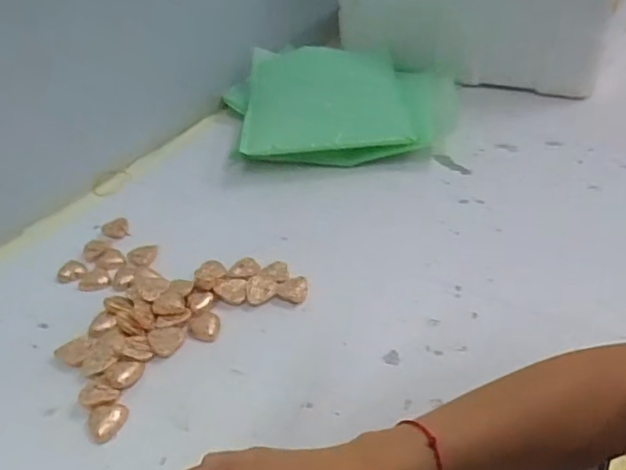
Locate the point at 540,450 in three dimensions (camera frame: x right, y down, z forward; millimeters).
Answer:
(141, 134, 334)

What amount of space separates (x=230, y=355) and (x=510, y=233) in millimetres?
333

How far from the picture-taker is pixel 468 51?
3.434 feet

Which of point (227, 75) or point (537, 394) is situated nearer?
point (537, 394)

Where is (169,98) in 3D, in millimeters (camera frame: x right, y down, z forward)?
(-366, -350, 1377)

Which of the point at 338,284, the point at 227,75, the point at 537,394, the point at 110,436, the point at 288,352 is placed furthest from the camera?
the point at 227,75

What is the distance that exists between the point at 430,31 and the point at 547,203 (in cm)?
52.3

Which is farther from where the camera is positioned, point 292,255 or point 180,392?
point 292,255

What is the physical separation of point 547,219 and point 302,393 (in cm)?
35.3

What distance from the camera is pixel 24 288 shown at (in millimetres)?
625

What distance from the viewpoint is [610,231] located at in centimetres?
58.6

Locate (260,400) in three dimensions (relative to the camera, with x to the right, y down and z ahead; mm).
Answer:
(-45, 140, 456)

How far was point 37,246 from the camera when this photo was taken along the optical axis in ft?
2.333

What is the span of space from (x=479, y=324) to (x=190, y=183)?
45.3 cm

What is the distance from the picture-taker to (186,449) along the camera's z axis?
1.422ft

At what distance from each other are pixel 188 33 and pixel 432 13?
55.6 cm

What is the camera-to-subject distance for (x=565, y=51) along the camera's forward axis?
1031 mm

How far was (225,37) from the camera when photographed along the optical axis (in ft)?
3.954

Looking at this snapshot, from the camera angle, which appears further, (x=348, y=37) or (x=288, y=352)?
(x=348, y=37)

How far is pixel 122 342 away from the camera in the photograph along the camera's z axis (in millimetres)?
509

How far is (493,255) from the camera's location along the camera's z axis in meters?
0.573

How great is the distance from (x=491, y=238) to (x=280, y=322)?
253 mm

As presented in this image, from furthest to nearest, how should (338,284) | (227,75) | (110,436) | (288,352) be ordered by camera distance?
(227,75)
(338,284)
(288,352)
(110,436)
